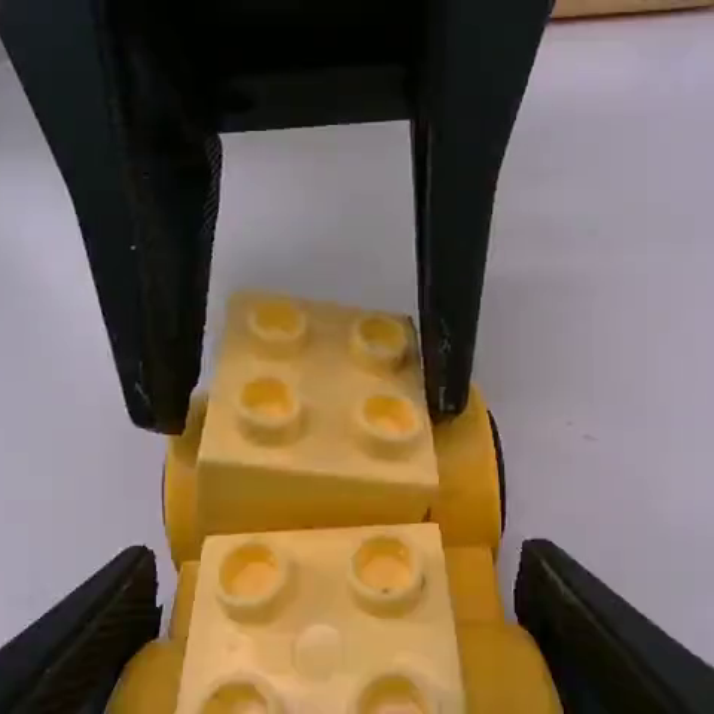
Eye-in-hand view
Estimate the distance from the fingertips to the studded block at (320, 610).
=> around 2.7 cm
